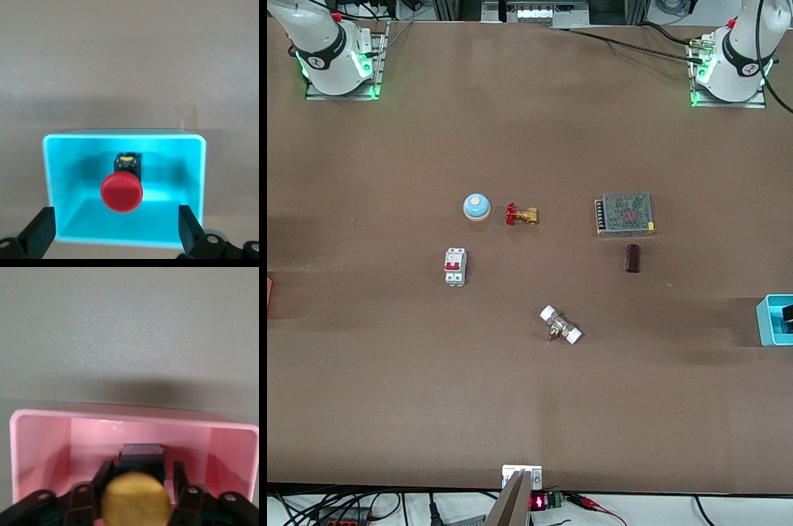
the yellow button at [136, 496] horizontal offset from tool tip ... left by 0.2 centimetres
the yellow button at [136, 496] depth (from camera) ... 11.7 centimetres
